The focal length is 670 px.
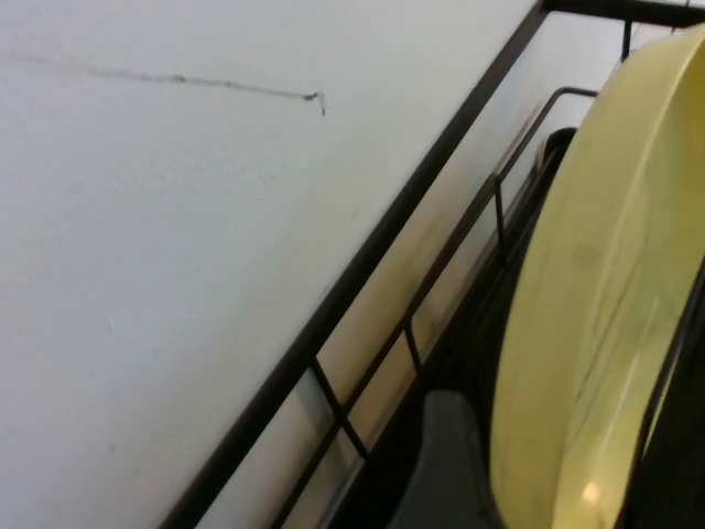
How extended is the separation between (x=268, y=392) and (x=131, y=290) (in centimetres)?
7.6

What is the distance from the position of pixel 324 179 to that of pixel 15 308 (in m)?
0.11

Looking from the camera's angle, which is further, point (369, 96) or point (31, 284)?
point (369, 96)

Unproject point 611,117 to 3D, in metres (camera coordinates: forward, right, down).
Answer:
(0.178, 0.068, -0.041)

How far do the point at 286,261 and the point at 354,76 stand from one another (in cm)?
6.6

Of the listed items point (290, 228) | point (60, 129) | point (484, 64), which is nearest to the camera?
point (60, 129)

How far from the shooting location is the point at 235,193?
0.20m

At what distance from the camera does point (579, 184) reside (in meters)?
0.17

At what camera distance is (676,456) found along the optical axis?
12.18 inches

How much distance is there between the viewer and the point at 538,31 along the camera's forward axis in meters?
0.33

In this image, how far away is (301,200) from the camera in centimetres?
22.1

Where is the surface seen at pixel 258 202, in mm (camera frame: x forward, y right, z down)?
(205, -30, -21)

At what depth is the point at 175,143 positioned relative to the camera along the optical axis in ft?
0.56

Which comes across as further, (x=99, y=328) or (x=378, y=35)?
(x=378, y=35)

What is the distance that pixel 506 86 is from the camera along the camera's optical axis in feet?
1.06

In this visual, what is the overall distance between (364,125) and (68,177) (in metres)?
0.12

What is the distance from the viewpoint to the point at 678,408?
32.3 cm

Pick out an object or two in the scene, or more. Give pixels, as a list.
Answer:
- plate [595,320]
- rack rail [364,277]
